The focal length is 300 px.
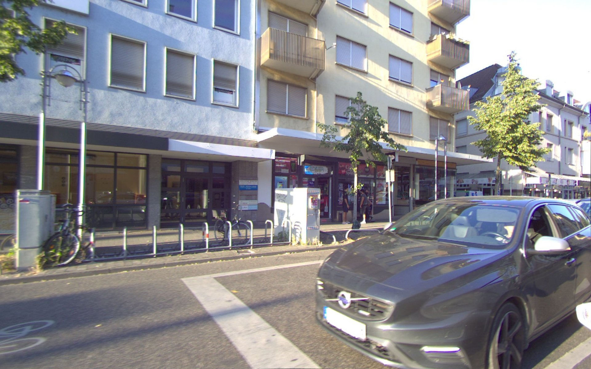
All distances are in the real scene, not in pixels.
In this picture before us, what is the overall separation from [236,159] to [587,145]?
133ft

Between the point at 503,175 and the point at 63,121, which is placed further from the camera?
the point at 503,175

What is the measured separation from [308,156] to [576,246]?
11.7m

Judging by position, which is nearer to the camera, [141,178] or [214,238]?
[214,238]

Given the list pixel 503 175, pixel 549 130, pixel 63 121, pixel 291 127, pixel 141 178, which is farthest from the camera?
pixel 549 130

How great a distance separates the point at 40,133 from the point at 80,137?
81 centimetres

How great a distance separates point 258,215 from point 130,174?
7035 mm

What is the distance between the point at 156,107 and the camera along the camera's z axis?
1138cm

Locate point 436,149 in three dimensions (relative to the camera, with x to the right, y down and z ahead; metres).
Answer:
(7.99, -2.06, 17.44)

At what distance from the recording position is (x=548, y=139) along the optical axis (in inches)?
1180

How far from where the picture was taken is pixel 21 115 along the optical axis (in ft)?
30.7

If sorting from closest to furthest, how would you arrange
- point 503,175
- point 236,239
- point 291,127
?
point 236,239
point 291,127
point 503,175

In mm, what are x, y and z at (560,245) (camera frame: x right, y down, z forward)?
(2361, 508, 2721)

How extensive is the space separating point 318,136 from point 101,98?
8154 millimetres

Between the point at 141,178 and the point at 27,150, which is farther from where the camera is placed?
the point at 141,178

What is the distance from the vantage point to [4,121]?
7.88 m

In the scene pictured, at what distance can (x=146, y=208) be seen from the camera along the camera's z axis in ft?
36.7

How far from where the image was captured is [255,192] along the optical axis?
43.9ft

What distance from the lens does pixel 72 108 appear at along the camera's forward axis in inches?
395

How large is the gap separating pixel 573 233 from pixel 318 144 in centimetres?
938

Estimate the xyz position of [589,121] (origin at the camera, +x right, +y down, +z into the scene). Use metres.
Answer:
(35.75, -7.68, 37.11)

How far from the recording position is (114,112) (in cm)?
1067

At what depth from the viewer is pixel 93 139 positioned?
8929mm
